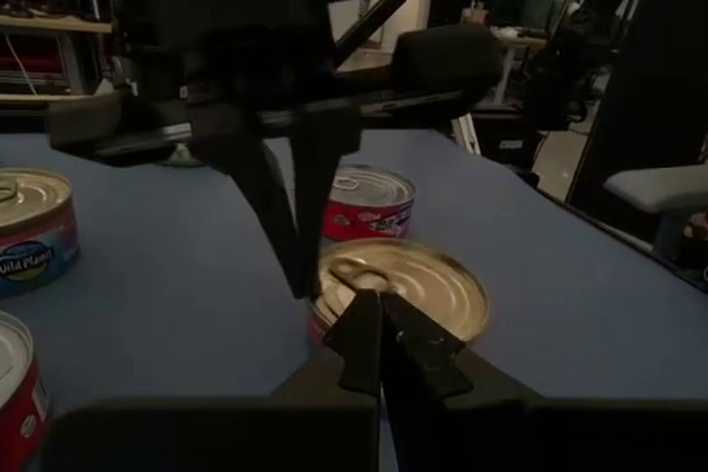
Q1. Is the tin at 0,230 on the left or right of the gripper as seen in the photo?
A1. Looks like left.

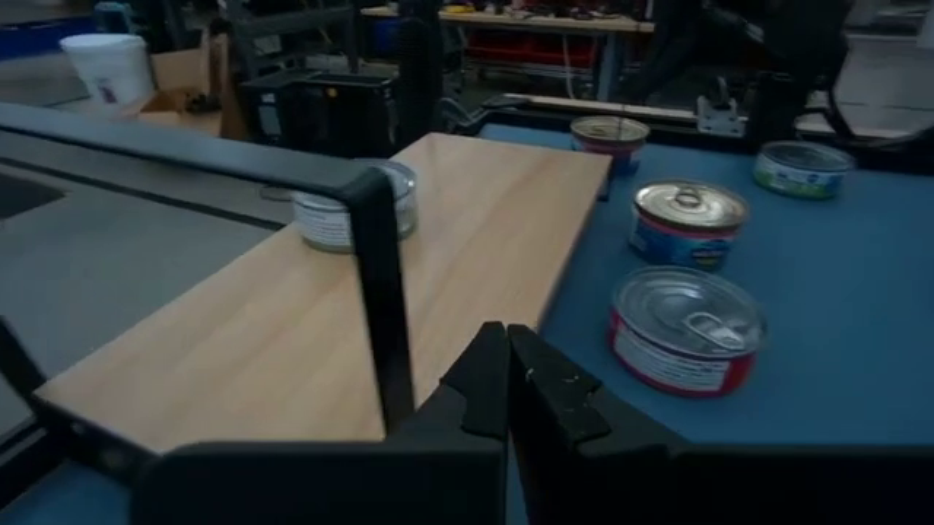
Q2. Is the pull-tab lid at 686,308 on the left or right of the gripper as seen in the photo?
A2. Looks like right.

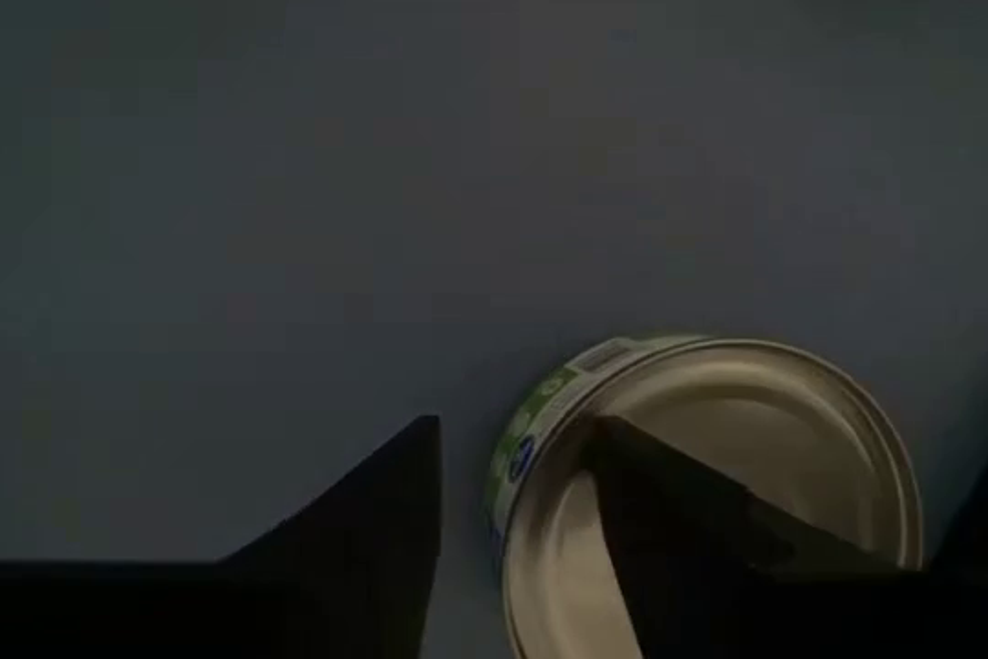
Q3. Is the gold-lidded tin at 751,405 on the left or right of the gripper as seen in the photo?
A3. Looks like right.

